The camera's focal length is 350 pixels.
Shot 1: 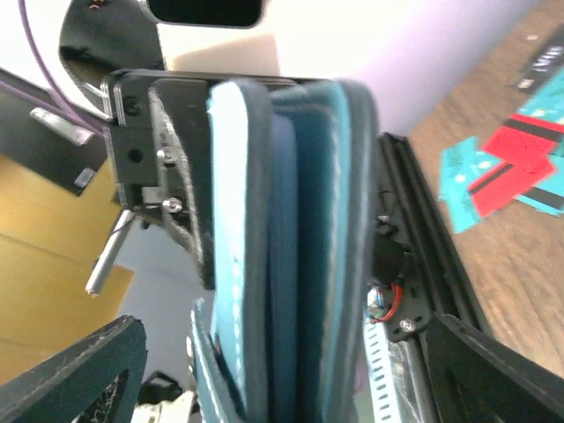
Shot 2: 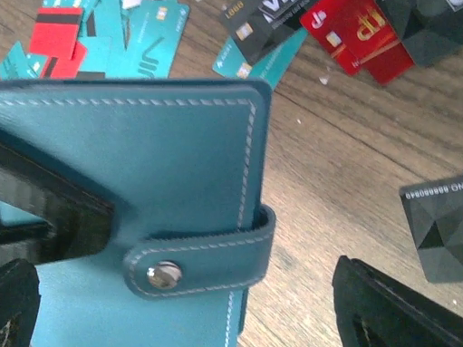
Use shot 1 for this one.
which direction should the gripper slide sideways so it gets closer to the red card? right
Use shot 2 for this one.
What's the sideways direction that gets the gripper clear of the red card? right
